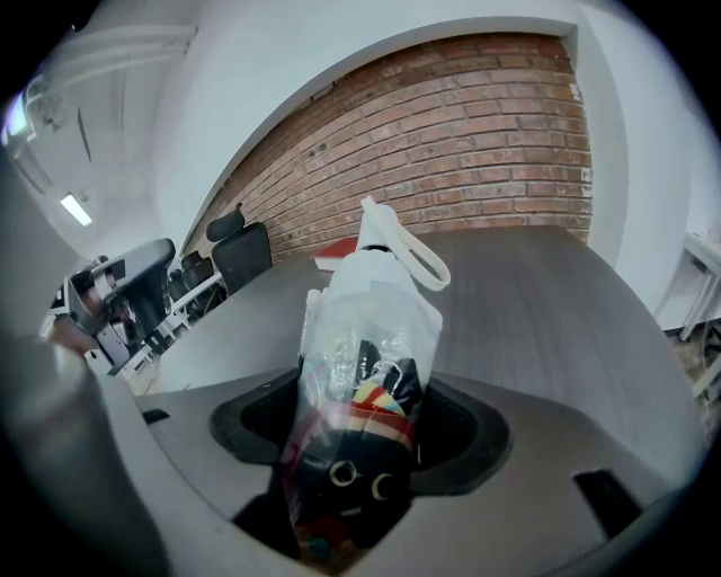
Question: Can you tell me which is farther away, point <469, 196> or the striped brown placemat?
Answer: I can't find the striped brown placemat in this picture.

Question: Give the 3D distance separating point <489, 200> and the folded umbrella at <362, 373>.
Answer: 75.6 centimeters

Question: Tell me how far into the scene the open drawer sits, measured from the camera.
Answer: The camera can't see the open drawer from here.

